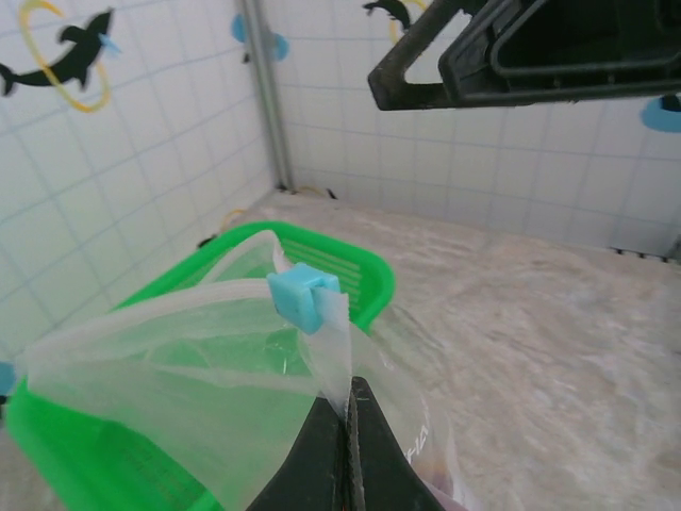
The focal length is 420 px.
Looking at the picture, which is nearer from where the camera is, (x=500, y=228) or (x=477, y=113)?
(x=477, y=113)

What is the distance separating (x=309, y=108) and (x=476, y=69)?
0.745 m

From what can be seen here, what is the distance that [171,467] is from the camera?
0.420 metres

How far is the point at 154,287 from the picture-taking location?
0.509m

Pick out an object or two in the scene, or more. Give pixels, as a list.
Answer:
- blue slider (301, 295)

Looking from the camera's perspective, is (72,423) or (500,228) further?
(500,228)

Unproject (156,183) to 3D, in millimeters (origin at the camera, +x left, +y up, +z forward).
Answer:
(290, 117, 659)

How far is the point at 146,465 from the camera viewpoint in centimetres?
42.5

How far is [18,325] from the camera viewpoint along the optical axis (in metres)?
0.519

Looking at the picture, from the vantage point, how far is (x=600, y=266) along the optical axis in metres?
0.601

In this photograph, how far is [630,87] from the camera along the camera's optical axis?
11.8 cm

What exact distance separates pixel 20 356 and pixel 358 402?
61.8 cm

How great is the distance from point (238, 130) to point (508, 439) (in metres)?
0.675

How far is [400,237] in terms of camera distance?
2.310 feet

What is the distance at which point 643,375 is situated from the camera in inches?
17.99

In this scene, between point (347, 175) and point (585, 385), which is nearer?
point (585, 385)

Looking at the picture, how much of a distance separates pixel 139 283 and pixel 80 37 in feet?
1.157

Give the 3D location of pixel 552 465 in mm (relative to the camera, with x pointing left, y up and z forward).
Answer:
(-203, -198, 392)
